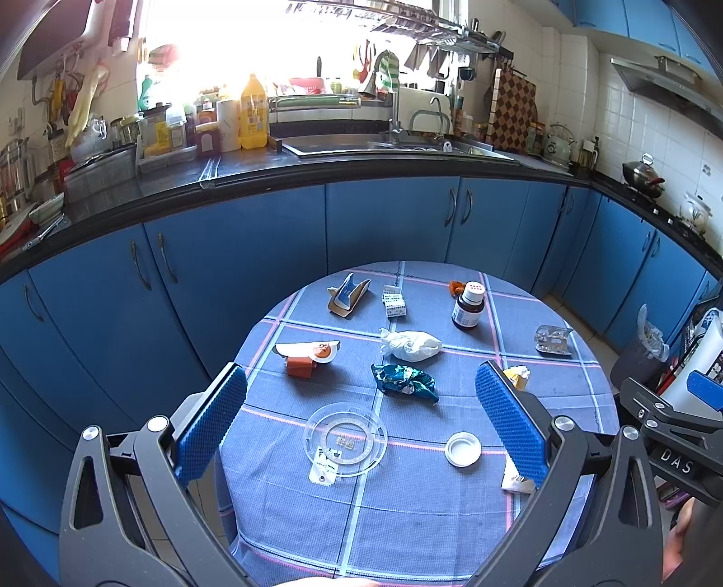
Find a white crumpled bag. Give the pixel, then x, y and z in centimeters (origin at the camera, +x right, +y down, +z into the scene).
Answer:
(410, 344), at (6.5, 7.0, 35.6)

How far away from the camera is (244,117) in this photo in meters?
0.649

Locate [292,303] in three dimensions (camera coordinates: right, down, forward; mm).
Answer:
(-112, 21, 449)

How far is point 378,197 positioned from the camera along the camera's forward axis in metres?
0.599

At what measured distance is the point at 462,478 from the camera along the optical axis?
233 millimetres

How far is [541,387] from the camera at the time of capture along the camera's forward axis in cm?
32.1

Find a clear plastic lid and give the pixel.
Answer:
(346, 439)

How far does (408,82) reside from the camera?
0.958m

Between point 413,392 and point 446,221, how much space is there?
55.0 cm

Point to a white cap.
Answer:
(462, 448)

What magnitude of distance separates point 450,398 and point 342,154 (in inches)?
20.76

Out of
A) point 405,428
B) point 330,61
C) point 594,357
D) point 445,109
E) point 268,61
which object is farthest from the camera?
point 445,109

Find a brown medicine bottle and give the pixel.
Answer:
(468, 305)

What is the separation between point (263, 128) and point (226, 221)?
404 millimetres

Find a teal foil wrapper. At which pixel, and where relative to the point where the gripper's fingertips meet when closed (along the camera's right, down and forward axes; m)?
(403, 380), offset (0.050, 0.069, 0.178)

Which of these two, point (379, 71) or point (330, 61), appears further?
point (330, 61)

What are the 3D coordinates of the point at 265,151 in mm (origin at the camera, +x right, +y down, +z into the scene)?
(-257, -377, 653)

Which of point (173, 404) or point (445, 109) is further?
point (445, 109)

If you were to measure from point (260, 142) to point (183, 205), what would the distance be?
1.325ft

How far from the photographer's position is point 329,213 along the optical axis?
0.572m

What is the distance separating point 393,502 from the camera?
0.709ft

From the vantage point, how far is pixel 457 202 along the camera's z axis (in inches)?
27.93
